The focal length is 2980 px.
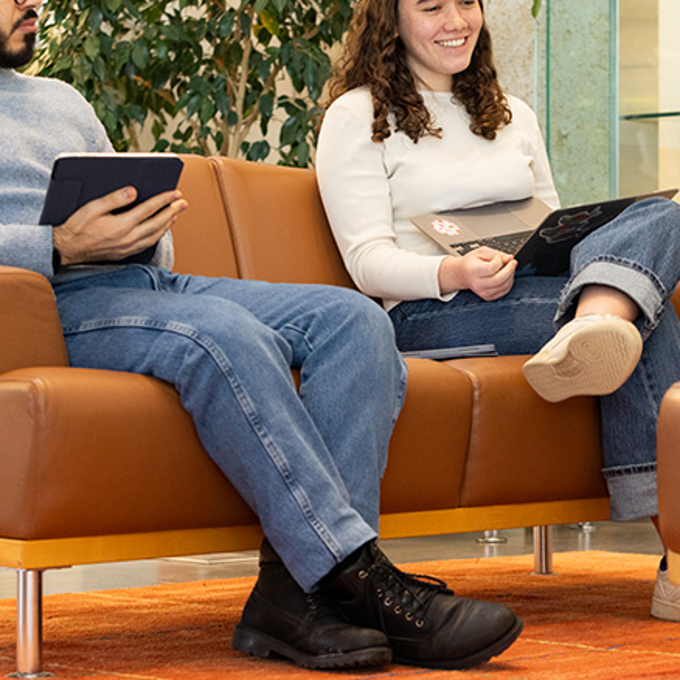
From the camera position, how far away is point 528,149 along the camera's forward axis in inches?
230

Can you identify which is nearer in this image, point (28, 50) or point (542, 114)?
point (28, 50)

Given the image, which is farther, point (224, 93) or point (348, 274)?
point (224, 93)

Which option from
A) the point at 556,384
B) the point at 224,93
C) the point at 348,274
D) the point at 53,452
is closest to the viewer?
the point at 53,452

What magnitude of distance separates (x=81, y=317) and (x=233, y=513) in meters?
0.36

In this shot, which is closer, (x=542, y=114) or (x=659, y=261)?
(x=659, y=261)

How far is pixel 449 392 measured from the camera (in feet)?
15.4

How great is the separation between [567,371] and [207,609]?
1034 mm

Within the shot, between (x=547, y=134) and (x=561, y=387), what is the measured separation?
372 cm

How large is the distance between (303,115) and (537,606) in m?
2.70

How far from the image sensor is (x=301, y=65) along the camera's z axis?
7.46 meters

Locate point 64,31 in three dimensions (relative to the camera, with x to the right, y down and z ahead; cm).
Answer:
(-72, -81, 779)

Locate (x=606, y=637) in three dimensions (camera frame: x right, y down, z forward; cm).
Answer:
(40, 45, 450)

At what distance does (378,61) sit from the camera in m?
5.65

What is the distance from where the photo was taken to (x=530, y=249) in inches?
197

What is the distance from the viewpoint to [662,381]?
481cm

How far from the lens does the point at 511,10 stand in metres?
8.49

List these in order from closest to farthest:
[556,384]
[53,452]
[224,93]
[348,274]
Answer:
1. [53,452]
2. [556,384]
3. [348,274]
4. [224,93]

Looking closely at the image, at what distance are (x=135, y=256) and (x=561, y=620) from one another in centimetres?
94

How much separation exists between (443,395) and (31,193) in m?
0.72

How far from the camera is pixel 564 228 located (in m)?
4.87

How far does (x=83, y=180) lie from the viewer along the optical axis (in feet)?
13.4

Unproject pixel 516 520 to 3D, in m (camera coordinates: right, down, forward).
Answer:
(0.29, 0.30, 4.93)
